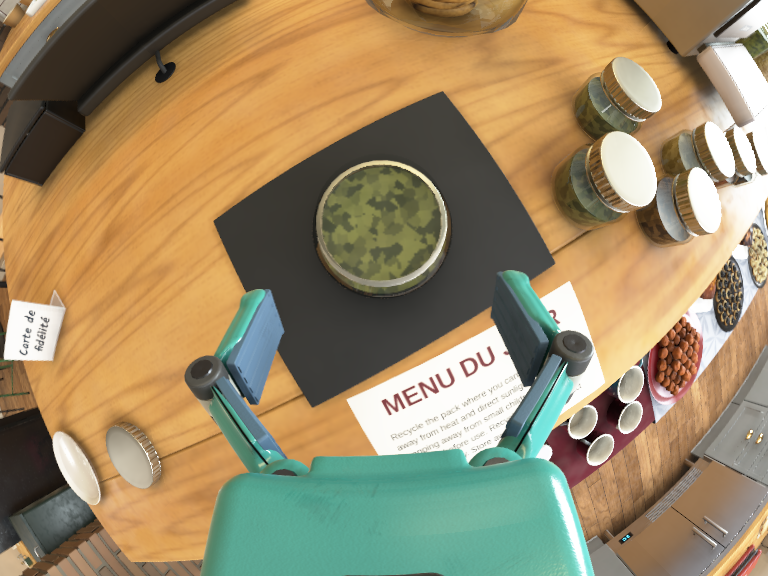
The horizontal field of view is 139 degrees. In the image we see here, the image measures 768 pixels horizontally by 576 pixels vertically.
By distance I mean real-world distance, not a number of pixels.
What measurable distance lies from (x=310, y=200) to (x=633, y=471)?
7.598ft

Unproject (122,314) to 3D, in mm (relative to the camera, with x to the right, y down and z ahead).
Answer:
(-256, 26, 234)

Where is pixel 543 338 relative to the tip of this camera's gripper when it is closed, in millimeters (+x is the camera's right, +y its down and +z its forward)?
(52, 10, -43)

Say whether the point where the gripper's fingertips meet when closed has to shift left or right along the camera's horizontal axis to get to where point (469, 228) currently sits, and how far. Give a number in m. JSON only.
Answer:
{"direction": "right", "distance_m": 0.063}

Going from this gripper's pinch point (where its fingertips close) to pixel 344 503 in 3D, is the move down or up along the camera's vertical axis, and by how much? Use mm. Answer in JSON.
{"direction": "down", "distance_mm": 31}

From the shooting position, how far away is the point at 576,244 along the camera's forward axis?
0.742 feet

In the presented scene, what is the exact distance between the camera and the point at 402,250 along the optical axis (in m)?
0.19

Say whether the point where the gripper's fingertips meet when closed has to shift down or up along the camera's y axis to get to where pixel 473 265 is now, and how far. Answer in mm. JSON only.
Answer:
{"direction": "up", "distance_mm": 23}

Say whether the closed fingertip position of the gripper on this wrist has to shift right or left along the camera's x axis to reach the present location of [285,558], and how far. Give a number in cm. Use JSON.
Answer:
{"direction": "left", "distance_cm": 1.6}

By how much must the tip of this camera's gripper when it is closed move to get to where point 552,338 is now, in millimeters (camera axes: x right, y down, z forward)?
(57, 11, -40)

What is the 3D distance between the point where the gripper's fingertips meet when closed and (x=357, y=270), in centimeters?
6.3

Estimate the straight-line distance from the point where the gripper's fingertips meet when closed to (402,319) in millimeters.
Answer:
90

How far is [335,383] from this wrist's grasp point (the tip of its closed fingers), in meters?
0.12

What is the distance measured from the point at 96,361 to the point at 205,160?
245 millimetres

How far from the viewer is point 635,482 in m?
1.31

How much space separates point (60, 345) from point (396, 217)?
422 millimetres

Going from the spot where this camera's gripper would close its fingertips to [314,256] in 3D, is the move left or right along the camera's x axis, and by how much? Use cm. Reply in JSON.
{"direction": "left", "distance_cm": 5.1}

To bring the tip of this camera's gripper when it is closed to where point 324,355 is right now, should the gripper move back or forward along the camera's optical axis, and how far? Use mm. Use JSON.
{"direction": "forward", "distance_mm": 89}

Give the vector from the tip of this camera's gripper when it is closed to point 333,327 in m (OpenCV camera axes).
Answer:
(-0.037, 0.022, 0.089)

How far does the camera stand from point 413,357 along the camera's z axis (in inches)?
8.96
